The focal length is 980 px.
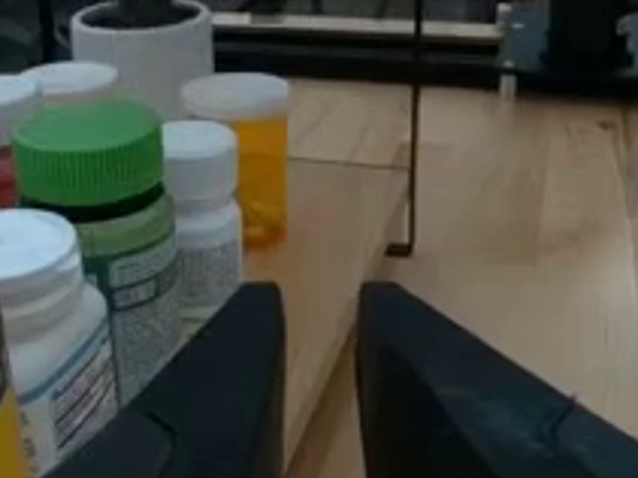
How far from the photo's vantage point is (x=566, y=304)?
18.52 inches

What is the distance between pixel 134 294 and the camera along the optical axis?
29.1 cm

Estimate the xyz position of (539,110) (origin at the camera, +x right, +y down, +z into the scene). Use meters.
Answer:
(0.155, -0.092, 0.705)

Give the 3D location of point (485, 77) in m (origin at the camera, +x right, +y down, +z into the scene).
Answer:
(0.125, -0.124, 0.750)

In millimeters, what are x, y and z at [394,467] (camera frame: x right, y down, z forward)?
(7, 21, 91)

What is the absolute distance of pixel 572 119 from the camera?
2.250ft

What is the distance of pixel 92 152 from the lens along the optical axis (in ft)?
0.884

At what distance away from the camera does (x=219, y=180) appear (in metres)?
0.310

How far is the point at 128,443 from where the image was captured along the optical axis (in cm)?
6.9

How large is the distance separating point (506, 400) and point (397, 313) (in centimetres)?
2.1

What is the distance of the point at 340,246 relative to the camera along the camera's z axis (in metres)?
0.423

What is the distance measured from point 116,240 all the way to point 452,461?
21.7cm

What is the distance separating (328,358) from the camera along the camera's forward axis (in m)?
0.348

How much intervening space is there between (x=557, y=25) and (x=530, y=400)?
2.265ft

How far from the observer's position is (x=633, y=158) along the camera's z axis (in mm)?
626
